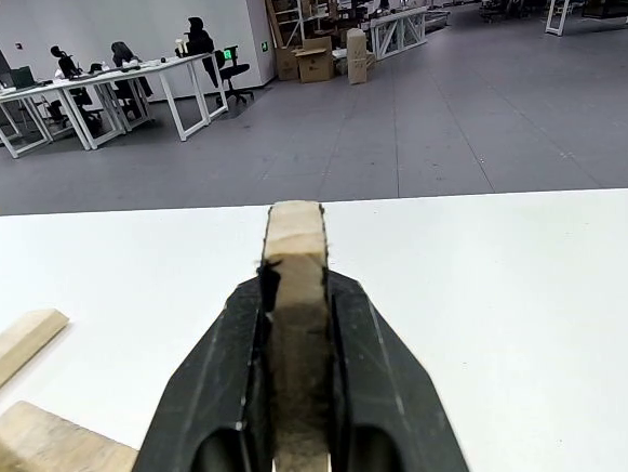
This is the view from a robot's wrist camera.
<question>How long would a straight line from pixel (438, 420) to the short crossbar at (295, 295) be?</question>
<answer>about 0.034 m</answer>
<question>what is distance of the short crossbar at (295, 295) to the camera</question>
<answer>about 0.067 m</answer>
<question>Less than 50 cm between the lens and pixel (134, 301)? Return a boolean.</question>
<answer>true</answer>
